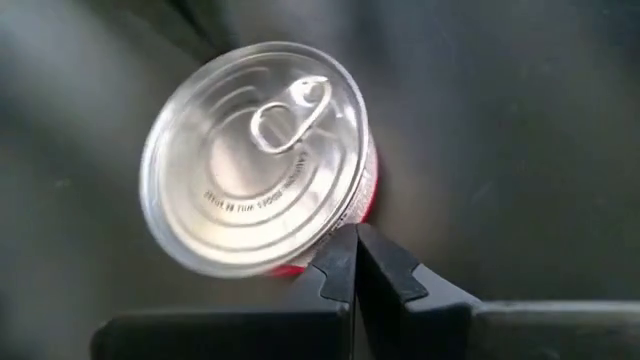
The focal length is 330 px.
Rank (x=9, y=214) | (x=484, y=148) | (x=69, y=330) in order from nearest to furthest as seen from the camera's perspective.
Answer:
(x=484, y=148) → (x=69, y=330) → (x=9, y=214)

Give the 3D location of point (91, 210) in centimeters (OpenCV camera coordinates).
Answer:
(-13.2, 1.7, 18.3)

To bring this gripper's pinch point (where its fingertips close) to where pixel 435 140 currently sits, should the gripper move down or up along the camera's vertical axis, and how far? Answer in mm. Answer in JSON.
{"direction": "up", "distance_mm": 36}

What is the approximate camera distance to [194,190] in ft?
0.385

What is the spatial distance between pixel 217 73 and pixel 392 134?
3.01 inches

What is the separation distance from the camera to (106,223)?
0.582ft

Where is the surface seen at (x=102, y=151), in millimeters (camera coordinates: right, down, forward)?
(-133, -18, 194)

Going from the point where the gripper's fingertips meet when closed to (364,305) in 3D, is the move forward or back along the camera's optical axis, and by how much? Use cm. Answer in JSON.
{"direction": "back", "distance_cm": 2.1}

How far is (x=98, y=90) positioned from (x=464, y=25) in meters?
0.221

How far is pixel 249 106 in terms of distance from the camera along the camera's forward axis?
0.122m

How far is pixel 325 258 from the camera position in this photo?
7.7 cm

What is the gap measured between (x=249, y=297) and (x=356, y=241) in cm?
7.6

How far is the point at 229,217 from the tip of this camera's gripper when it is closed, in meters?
0.044

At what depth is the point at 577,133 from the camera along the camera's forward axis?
0.405ft

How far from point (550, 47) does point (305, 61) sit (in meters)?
0.105

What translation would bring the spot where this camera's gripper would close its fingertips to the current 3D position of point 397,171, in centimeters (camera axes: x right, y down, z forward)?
(2.1, -2.3, 3.0)

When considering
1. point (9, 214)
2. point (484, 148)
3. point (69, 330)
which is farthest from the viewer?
point (9, 214)

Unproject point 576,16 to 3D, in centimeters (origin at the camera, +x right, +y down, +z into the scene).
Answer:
(10.6, -6.9, 13.6)

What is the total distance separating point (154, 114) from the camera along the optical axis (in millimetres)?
189

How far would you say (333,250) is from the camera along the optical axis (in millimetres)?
82

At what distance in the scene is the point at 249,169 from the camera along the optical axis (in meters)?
0.116

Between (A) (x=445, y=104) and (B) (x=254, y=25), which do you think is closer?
(A) (x=445, y=104)

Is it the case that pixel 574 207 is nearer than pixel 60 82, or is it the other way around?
pixel 574 207

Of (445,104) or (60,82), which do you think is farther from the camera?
(60,82)

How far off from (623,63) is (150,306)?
22.8cm

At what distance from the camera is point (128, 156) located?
0.612ft

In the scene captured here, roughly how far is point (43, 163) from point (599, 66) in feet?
0.988
